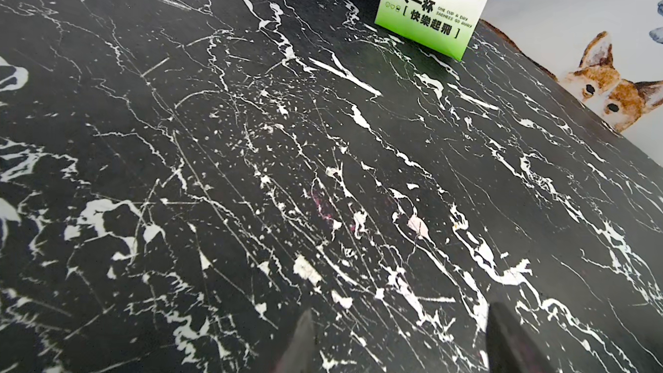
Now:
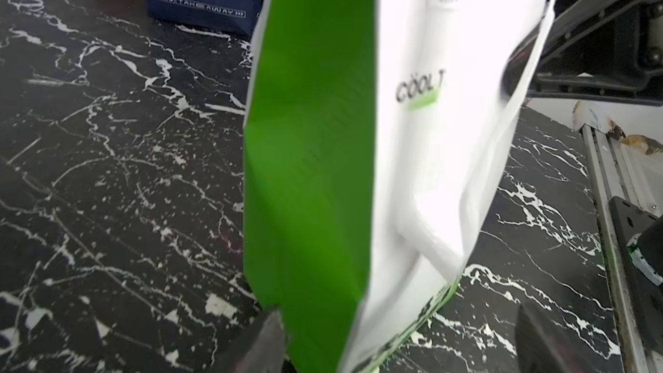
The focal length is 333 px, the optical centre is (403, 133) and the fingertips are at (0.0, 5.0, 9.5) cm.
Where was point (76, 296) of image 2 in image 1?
[185, 222]
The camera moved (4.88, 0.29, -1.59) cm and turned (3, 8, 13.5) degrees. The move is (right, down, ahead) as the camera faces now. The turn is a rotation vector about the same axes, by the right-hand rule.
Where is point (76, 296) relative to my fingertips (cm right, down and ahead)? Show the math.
In image 1: (185, 222)
Lens distortion: small
With the camera's turn undone = (185, 222) rotated by (-3, -8, -13.5) degrees = (140, 313)
Shift in x = 140 - 76 = 64 px
Pixels from centre = 140 - 403 = -263 px
Depth = (focal length × move right - pixels from centre × move ahead) / shift = (333 × 4.88 - (-263) × (-1.59)) / 64 = (1625.04 - 418.17) / 64 = 1206.87 / 64 = 18.9 cm
Right of the camera ≈ -18.6 cm
Down from the camera ≈ 8.8 cm
From the fingertips = (right, down, depth) - fingertips = (-18.6, 8.8, 18.9) - (0.0, 5.0, 9.5) = (-18.6, 3.8, 9.4) cm
Would closing now pinch that exact spot? no
